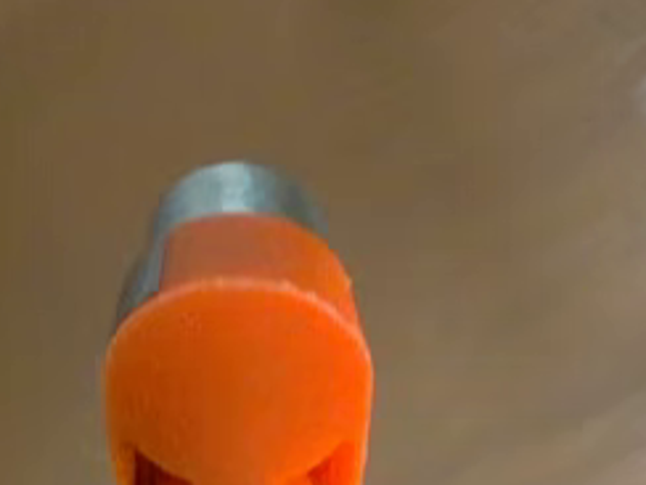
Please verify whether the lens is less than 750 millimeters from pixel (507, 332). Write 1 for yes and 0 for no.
1
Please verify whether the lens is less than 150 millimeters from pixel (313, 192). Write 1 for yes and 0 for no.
0
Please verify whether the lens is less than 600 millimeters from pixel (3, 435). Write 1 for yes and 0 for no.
1
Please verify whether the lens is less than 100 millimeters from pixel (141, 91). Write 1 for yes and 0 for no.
0
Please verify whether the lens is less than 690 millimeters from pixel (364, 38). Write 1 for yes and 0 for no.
1
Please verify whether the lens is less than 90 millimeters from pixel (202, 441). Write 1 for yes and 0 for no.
1
